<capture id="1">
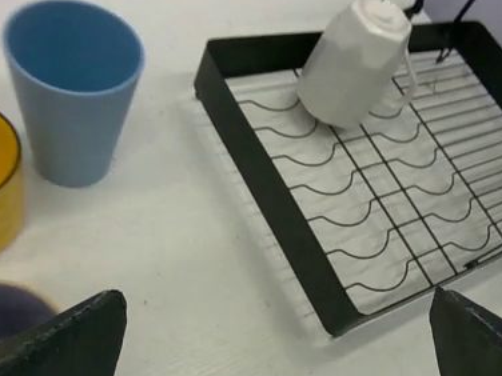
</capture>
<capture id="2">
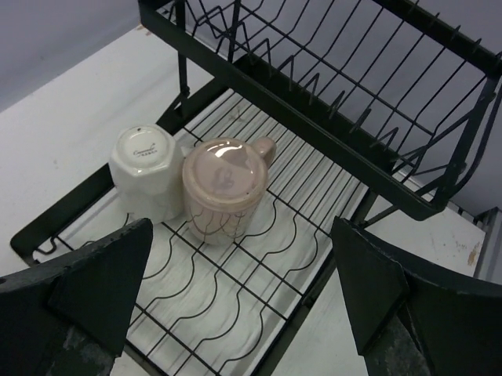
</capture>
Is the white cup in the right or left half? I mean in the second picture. left
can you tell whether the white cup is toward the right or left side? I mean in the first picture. right
